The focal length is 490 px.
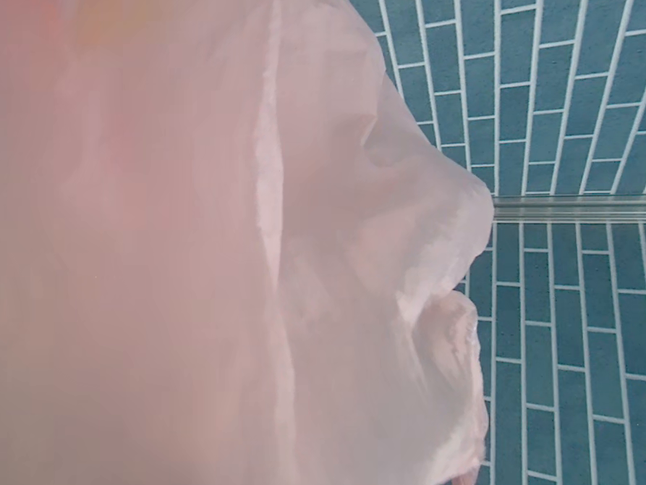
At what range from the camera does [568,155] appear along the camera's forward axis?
0.891 metres

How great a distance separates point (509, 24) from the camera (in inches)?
26.18

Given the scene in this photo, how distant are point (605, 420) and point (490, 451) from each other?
6.50 inches

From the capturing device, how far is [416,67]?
742 millimetres

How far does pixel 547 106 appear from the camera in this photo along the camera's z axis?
0.792m

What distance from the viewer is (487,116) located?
0.825 metres

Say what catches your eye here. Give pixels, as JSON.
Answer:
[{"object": "film", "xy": [160, 194]}]

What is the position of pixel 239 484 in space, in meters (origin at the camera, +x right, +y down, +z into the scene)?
(-0.017, 0.043, 0.093)

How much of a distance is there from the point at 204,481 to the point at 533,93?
77.9 centimetres

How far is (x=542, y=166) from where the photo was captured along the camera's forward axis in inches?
36.42

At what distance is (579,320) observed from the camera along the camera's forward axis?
93.2 centimetres

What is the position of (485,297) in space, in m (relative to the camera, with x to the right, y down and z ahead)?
(0.270, 0.091, 0.981)

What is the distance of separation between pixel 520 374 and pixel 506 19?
531 millimetres

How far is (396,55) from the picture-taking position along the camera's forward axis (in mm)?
722
